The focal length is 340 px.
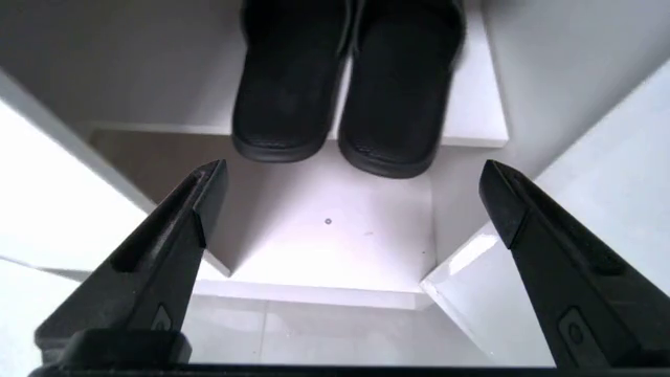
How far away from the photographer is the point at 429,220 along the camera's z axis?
407mm

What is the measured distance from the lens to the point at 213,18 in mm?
293

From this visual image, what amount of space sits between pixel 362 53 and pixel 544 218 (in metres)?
0.18

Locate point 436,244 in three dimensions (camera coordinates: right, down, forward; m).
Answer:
(0.119, 0.066, 0.395)

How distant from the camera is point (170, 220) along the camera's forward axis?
0.300 ft

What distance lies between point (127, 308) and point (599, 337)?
97 mm

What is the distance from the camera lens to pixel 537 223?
92 millimetres

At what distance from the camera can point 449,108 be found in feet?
0.79

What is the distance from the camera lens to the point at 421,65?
0.24 meters

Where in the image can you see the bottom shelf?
(335,236)

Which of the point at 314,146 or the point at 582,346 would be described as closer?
the point at 582,346

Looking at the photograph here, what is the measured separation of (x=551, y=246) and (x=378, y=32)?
20.3cm

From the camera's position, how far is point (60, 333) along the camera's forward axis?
6.2cm

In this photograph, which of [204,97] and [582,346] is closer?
[582,346]

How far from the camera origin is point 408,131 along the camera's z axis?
0.732 feet

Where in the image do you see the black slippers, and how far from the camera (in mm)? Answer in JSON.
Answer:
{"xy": [283, 94], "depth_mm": 239}

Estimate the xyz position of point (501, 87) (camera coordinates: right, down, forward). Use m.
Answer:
(0.123, -0.073, 0.247)

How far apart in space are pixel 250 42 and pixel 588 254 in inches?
9.73
